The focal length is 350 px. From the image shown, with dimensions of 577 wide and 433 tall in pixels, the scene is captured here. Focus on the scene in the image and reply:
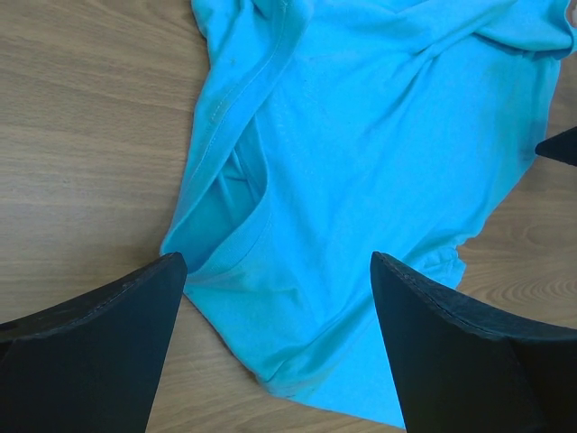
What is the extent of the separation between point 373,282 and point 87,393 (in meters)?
0.108

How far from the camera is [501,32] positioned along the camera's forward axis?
39.6 cm

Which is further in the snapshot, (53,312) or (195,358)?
(195,358)

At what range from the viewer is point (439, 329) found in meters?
0.084

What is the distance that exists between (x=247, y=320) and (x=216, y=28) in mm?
198

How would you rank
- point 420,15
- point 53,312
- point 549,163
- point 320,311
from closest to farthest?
point 53,312, point 320,311, point 420,15, point 549,163

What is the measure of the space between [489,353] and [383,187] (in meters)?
0.257

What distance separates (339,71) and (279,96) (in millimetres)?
68

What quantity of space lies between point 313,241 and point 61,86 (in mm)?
188

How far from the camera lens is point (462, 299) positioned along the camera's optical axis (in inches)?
3.60

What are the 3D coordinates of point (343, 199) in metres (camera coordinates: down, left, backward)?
(-0.018, -0.042, -0.285)

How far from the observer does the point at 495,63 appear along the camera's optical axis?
0.407 meters

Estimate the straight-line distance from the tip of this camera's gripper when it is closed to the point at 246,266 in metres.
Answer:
0.067

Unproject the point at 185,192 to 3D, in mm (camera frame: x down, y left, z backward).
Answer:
(-18, 65, -218)

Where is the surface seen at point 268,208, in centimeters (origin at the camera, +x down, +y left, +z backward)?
(-0.8, 1.4, -22.2)

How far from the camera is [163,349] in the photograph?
0.417 ft

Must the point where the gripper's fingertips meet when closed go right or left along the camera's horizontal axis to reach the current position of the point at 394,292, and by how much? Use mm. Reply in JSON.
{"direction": "right", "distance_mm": 41}

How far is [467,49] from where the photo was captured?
383mm

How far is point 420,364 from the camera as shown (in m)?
0.096

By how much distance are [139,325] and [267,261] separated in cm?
12.5

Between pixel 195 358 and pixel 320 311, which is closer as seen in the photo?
pixel 195 358

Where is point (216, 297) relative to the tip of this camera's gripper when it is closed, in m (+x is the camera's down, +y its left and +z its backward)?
(0.033, 0.043, -0.081)

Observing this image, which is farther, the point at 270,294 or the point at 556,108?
the point at 556,108

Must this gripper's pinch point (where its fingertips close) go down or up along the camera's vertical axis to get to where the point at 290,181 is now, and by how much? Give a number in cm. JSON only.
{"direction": "up", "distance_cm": 4.5}

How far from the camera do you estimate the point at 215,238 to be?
228 mm

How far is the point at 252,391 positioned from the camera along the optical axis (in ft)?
0.812

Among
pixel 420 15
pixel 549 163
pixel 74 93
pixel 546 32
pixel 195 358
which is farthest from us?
pixel 549 163
